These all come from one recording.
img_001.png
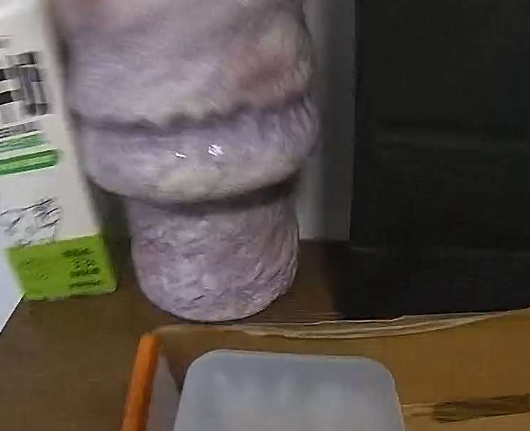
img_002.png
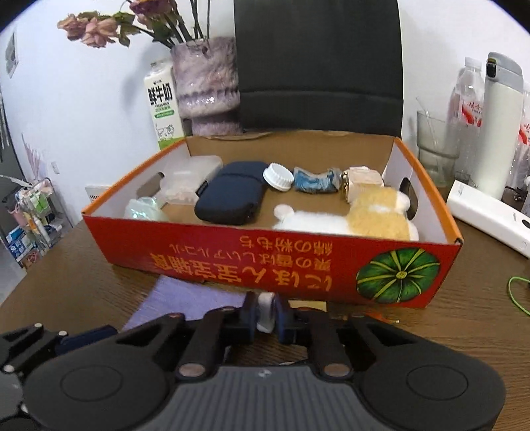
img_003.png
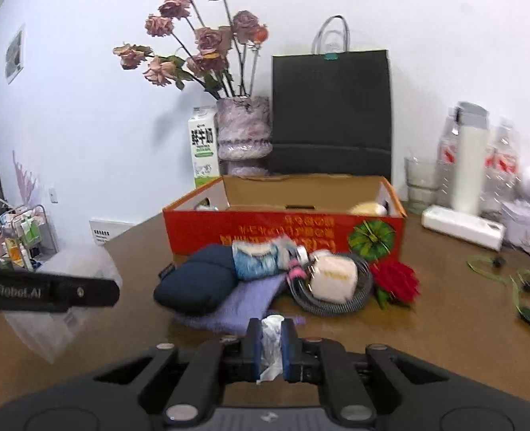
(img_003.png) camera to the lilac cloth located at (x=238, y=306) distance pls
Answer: 27.6 centimetres
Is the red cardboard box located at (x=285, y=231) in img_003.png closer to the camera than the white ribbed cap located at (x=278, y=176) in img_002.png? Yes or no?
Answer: No
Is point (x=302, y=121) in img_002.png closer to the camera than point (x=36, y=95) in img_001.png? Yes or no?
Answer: No
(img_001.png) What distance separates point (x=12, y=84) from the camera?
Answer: 27.0 centimetres
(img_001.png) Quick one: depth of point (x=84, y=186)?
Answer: 31.0 centimetres
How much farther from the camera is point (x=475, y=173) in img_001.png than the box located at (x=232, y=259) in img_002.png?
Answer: 7.4 centimetres
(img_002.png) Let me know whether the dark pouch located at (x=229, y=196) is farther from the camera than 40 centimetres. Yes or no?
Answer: No
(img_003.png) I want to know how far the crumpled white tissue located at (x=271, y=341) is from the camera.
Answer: 11.3 centimetres
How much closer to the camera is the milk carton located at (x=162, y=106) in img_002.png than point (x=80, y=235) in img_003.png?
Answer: 89.1 centimetres
